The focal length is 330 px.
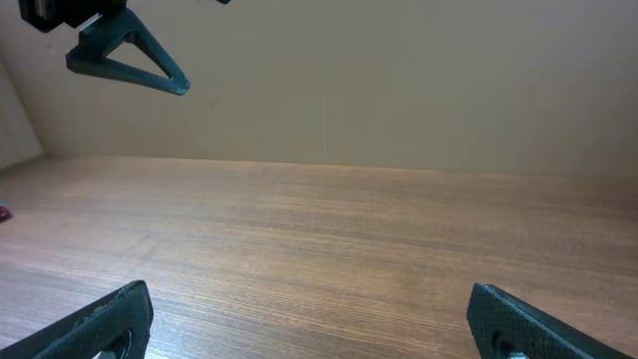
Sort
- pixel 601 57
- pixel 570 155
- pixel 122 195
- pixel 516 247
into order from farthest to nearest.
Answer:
pixel 122 195
pixel 570 155
pixel 601 57
pixel 516 247

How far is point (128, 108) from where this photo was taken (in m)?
0.75

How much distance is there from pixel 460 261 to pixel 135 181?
0.62 metres

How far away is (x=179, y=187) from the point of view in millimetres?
624

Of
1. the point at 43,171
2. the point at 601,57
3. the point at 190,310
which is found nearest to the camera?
the point at 190,310

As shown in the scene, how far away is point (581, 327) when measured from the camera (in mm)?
287

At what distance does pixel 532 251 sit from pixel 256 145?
51.4 cm

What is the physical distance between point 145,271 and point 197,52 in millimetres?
426

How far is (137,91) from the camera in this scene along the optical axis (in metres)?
0.72

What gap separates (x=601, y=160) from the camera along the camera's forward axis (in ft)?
1.70

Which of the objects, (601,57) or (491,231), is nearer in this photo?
(491,231)

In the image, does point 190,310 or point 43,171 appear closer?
point 190,310

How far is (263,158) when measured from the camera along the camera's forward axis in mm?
702

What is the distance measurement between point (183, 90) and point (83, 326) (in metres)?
0.22

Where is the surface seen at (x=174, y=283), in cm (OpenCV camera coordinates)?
(-16.8, 12.1, 38.5)

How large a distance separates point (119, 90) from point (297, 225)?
1.818ft

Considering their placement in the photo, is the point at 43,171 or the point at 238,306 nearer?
the point at 238,306

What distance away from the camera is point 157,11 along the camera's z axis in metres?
0.62

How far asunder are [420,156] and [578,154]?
0.797 feet

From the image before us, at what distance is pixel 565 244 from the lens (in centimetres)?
38.7

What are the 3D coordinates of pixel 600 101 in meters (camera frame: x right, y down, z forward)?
(0.416, -0.115, 0.483)

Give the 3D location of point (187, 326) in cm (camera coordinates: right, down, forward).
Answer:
(-13.0, 14.5, 32.4)

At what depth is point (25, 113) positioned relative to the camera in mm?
851
